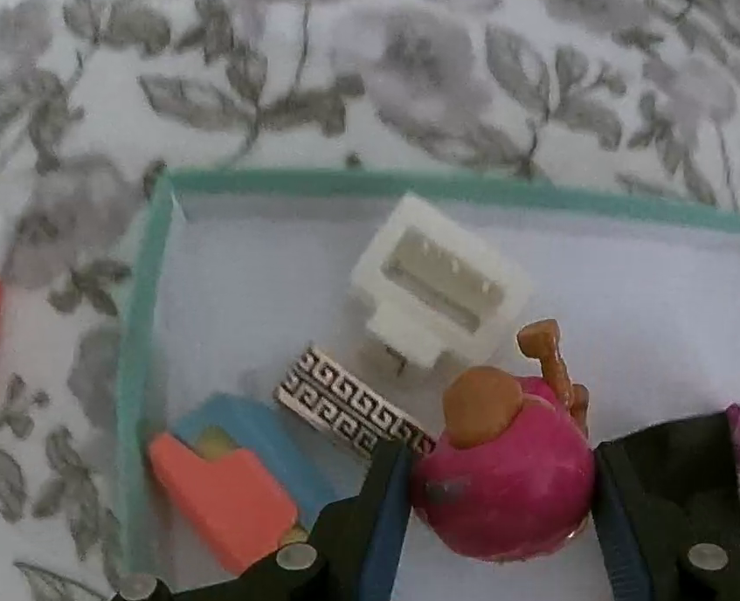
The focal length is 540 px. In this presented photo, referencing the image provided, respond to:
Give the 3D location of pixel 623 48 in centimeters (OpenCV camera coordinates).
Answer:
(12.9, -13.9, 24.3)

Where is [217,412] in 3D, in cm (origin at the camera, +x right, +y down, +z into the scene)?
(-4.5, 3.2, 15.1)

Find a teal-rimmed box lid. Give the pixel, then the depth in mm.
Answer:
(146, 332), 158 mm

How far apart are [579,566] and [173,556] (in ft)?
0.456

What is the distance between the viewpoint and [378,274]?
0.536 feet

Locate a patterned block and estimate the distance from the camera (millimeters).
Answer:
[351, 411], 158 millimeters

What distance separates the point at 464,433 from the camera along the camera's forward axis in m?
0.104

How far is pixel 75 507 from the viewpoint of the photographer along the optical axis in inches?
6.20

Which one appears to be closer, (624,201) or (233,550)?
(233,550)

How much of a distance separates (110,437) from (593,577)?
0.176 metres

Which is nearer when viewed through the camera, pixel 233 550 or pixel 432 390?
pixel 233 550

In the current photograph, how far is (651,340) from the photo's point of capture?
7.51 inches

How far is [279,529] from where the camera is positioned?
0.462 ft

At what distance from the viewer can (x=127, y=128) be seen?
7.84 inches

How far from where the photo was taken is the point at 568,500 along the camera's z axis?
3.79 inches

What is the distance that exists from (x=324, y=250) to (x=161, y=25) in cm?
14.0

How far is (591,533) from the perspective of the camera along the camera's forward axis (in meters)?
0.166

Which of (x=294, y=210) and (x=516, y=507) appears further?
(x=294, y=210)

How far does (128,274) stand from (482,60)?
0.567 feet

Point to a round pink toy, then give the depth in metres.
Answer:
(504, 480), 0.097 metres
